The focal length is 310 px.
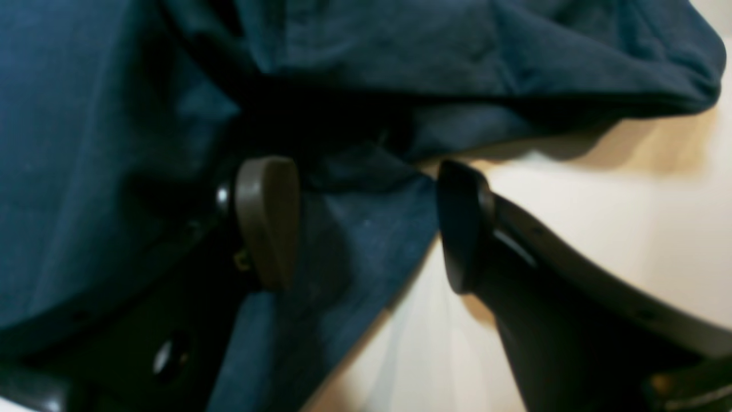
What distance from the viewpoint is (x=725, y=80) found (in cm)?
13.7

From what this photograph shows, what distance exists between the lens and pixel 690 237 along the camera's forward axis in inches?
4.97

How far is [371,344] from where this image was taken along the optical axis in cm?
11.1

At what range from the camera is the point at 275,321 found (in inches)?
3.89

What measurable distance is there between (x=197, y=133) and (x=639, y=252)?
173 millimetres

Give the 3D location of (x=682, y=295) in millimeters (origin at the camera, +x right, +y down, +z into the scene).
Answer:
(126, 35, 123)

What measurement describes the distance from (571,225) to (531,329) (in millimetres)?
70

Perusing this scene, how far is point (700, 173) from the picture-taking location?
0.13 metres

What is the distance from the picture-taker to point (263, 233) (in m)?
0.08

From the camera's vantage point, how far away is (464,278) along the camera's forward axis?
8.9 centimetres

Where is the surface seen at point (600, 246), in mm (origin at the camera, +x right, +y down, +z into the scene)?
(92, 16, 123)

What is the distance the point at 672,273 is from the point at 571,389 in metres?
0.10

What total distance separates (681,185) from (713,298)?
47 mm

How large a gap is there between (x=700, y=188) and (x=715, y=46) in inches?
2.26

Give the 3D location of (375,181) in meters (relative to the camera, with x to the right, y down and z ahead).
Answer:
(0.003, -0.009, 0.109)

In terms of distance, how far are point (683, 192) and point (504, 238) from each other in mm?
112

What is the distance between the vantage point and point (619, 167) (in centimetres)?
12.8

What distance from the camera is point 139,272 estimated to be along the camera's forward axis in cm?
6.2
